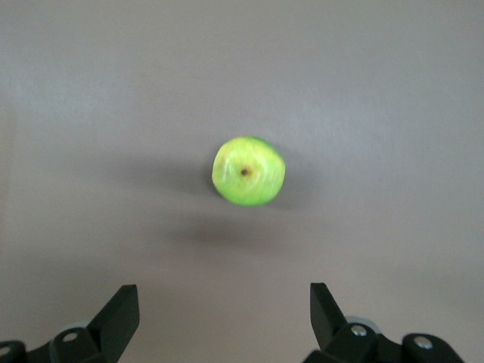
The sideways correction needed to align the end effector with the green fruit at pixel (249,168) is 0.7 in to the right.
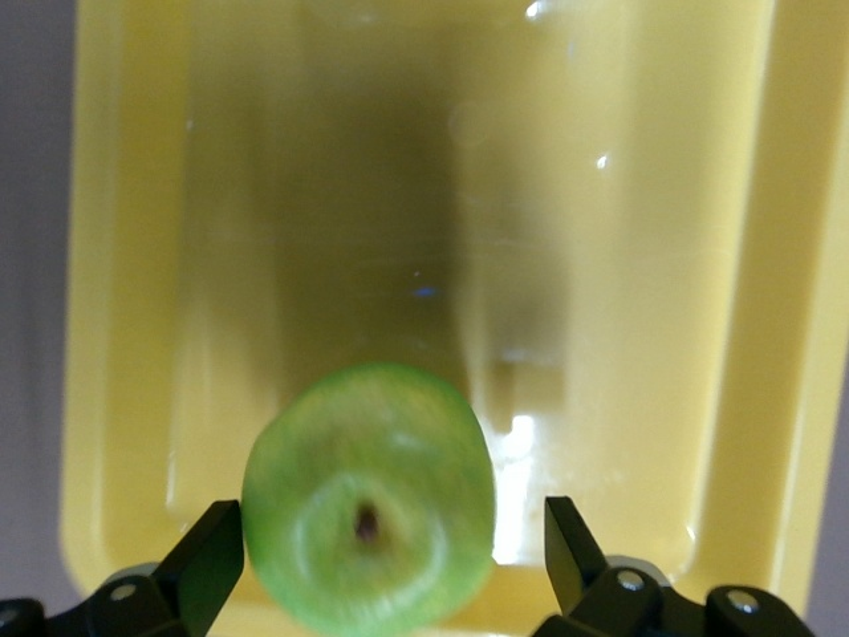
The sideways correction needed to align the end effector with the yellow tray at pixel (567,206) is 2.5 in to the right.
